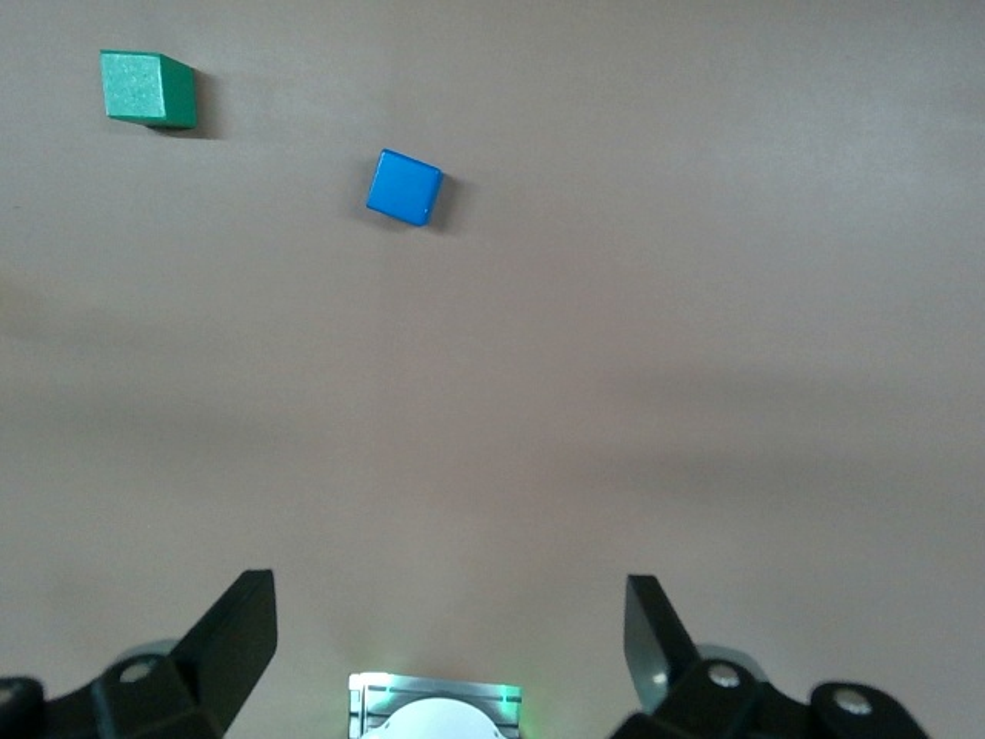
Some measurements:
left/right + up/down from the gripper axis to the blue cube at (405, 185)
I need it in centimeters. Roughly is fine. Spell it out. Answer: six centimetres to the left, seventeen centimetres up
How much further along its pointing direction must the tool tip go to reach the level of the blue cube at (405, 185) (centimeters)? Roughly is fine. Spell it out. Answer: thirty-five centimetres
